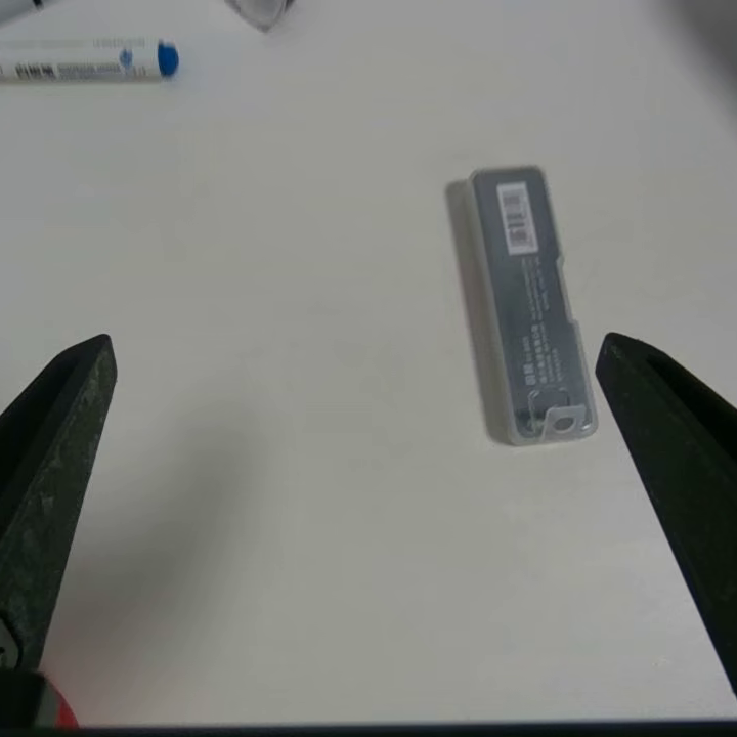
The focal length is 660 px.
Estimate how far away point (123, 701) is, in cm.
27.4
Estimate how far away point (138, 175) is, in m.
0.328
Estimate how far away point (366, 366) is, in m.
0.301
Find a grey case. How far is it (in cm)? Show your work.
Position in the image: (522, 307)
Edge pixels: (502, 169), (555, 440)
Size in the image = √((555 − 502)² + (440 − 169)²) = 276 px
Physical size ≈ 12.4 cm
Distance from the camera = focal length × physical size ÷ size in the image = 660 × 12.4 ÷ 276 = 29.7 cm
